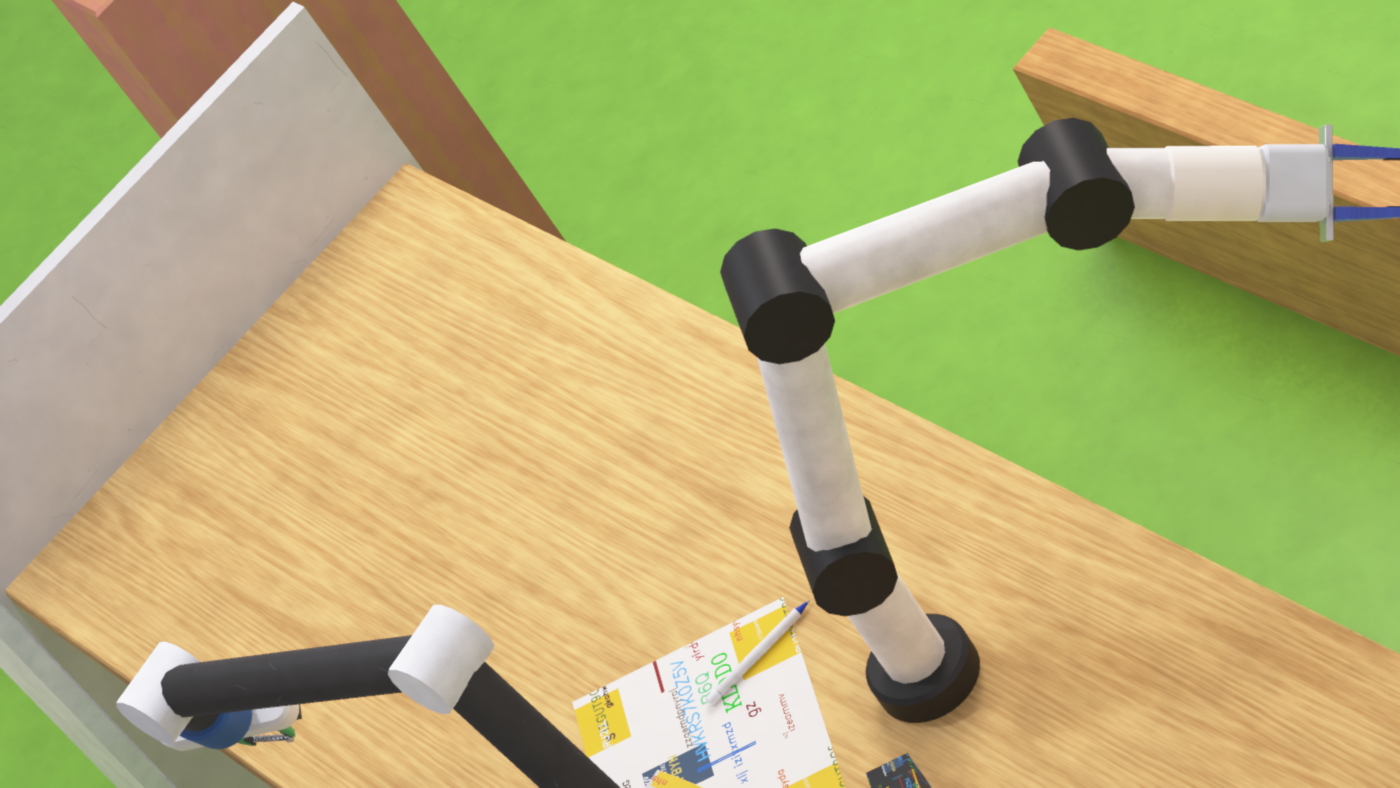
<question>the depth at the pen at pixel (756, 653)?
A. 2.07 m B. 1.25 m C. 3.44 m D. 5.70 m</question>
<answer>C. 3.44 m</answer>
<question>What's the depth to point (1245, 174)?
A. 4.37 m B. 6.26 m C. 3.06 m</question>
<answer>C. 3.06 m</answer>
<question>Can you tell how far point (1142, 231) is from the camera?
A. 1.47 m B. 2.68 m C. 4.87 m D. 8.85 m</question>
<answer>C. 4.87 m</answer>
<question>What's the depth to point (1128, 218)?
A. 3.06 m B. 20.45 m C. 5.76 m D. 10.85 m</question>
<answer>A. 3.06 m</answer>
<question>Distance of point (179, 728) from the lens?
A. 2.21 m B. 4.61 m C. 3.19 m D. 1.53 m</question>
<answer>C. 3.19 m</answer>
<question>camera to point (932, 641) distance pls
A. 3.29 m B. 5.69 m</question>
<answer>A. 3.29 m</answer>
